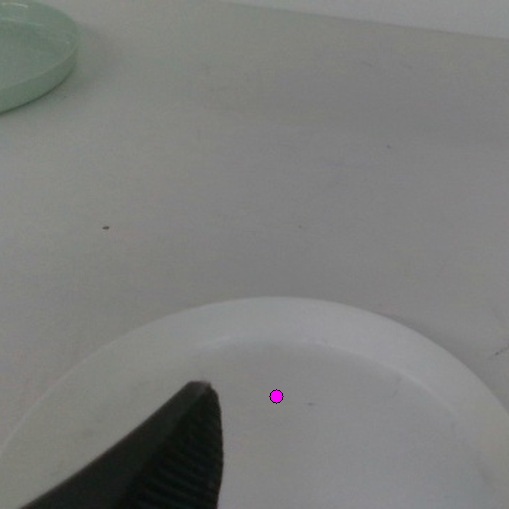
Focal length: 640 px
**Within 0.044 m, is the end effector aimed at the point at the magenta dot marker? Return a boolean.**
false

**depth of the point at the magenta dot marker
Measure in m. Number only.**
0.253

